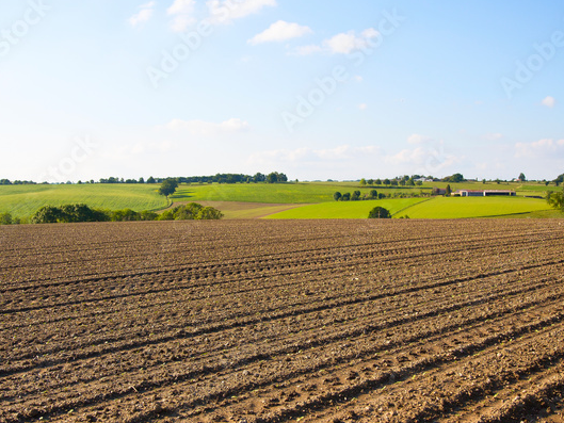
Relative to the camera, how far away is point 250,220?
62.5 metres

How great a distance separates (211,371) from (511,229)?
3645cm

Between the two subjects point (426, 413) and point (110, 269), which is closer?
point (426, 413)

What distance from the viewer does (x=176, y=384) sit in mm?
7854

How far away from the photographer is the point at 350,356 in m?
9.08

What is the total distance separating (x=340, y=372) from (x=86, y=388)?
4.30 m

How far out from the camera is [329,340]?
1008 cm

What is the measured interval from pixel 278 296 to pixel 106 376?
712 cm

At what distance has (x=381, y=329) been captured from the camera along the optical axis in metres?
10.8

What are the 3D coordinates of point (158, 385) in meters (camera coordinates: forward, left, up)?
(7.79, 2.07, -2.92)

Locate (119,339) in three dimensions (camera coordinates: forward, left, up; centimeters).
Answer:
(1032, 358, -285)

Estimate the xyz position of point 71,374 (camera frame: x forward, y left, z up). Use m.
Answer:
(8.26, 3.74, -2.92)

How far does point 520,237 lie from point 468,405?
29151 mm

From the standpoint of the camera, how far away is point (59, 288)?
16490 mm

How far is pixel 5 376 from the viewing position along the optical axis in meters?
8.25

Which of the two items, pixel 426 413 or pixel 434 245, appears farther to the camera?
pixel 434 245

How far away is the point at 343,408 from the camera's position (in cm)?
690

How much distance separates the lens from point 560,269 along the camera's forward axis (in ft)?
62.5

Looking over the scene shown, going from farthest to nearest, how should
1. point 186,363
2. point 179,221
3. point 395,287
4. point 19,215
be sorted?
point 19,215 > point 179,221 > point 395,287 > point 186,363

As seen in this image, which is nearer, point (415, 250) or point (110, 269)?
point (110, 269)

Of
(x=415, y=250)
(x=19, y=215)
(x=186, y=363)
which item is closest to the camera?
(x=186, y=363)

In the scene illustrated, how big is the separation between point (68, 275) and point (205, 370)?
12824 mm

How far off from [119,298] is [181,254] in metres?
11.2
